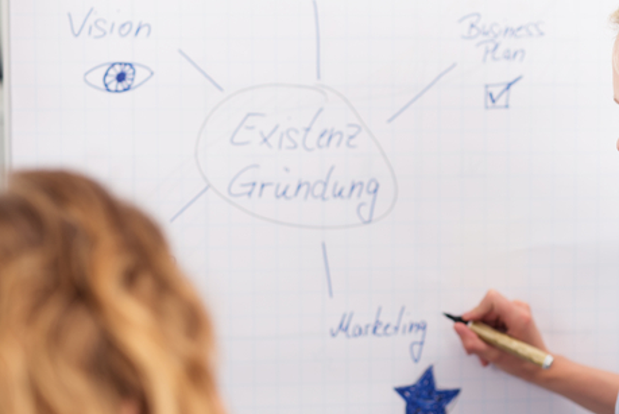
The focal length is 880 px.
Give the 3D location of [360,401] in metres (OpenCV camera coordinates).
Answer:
(0.08, 0.29, 1.29)

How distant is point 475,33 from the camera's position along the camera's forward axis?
4.15 feet

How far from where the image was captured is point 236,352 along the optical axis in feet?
4.22

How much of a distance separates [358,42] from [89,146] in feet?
1.34

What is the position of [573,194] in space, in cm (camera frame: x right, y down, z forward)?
(39, -2, 129)

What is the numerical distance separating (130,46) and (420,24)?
0.41 meters

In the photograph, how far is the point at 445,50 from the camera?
127cm

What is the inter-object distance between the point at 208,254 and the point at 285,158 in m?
0.18

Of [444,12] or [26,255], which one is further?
[444,12]

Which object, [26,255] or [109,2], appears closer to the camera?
[26,255]

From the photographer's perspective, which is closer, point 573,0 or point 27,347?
point 27,347

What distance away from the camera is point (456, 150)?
4.19 feet

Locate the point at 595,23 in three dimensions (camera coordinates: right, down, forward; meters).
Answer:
(0.42, -0.27, 1.27)

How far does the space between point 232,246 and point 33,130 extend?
324 millimetres

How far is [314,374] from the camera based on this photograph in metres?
1.29

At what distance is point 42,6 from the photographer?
4.17 feet

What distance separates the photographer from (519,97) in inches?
50.1

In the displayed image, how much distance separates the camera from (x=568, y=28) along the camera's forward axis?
1.27 meters

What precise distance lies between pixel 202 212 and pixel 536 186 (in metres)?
0.49

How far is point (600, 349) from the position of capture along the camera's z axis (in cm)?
130

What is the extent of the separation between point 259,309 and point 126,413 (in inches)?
29.3
